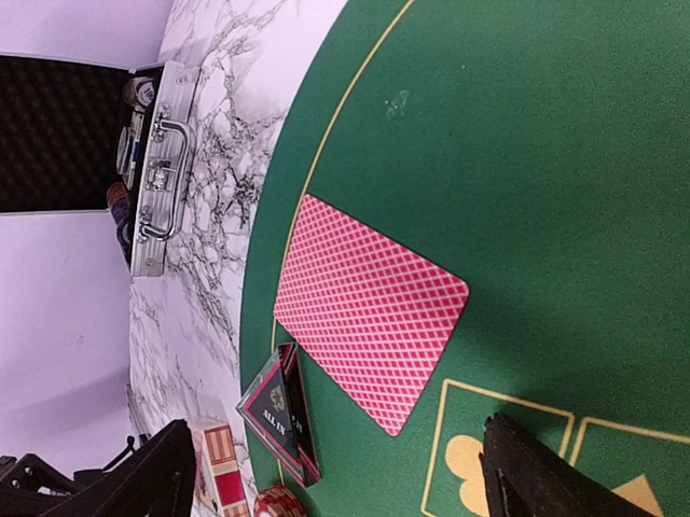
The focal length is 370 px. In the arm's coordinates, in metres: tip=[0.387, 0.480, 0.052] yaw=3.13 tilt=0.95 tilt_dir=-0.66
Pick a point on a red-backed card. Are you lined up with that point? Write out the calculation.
Red-backed card: at (368, 306)
Where the gripper would land if it went straight down: (416, 411)
Offset right in the picture: about -0.021 m
Offset up in the picture: about 0.036 m
Picture right, in the arm's axes = (cos(yaw), sin(yaw)) = (cos(3.13), sin(3.13)) = (-1.000, 0.012)
Picture up, in the arm's axes = (-sin(yaw), cos(yaw)) = (-0.012, -1.000)
Move = offset right * picture right + offset up * picture up = -0.021 * (-1.000, 0.012) + 0.036 * (-0.012, -1.000) = (0.021, -0.036) m
New position = tip + move = (0.387, 0.480) + (0.021, -0.036) = (0.408, 0.444) m
Length of the move = sqrt(0.021^2 + (-0.036)^2) = 0.042 m
Lined up (within 0.02 m)? 0.042 >= 0.02, so no
